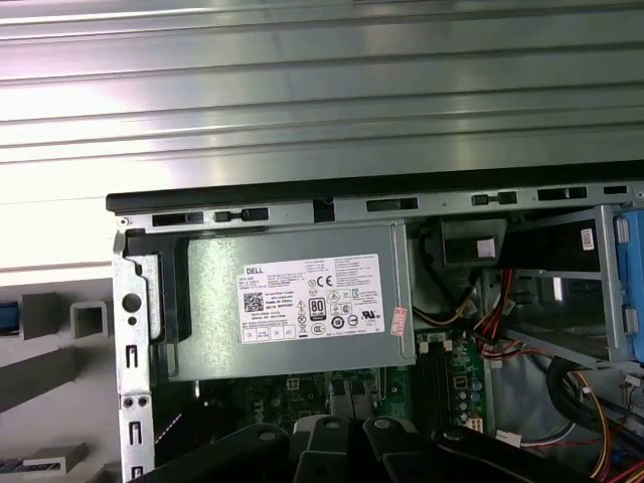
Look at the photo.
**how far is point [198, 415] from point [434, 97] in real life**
The distance is about 34.4 centimeters.

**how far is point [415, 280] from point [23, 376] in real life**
The distance is about 32.7 centimeters.

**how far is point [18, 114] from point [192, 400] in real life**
The distance is about 32.5 centimeters.

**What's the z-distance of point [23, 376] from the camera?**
29.8 centimeters.

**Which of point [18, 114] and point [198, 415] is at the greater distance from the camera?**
Point [18, 114] is the farther one.

